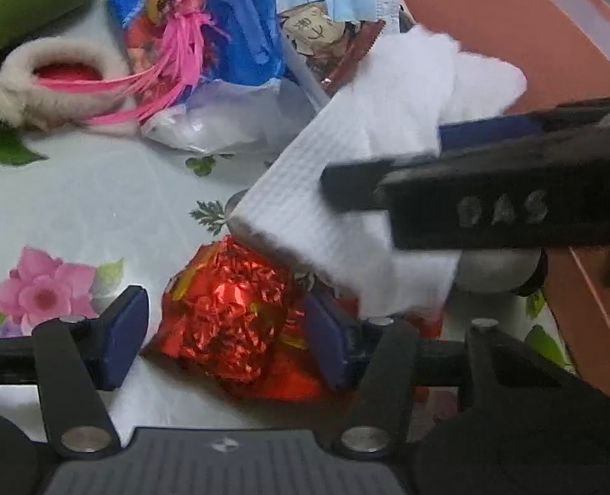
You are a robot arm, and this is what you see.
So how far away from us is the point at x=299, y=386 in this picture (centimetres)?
The depth is 15.4 cm.

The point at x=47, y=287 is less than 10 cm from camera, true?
No.

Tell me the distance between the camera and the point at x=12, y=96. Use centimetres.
Close to 16.2 cm.

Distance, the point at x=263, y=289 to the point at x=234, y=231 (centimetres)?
That's roughly 2.4 cm.

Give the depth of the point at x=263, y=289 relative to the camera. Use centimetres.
Depth: 16.6 cm.

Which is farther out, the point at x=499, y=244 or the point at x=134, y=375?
It's the point at x=134, y=375.

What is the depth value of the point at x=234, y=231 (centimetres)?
It's about 17.3 cm away.

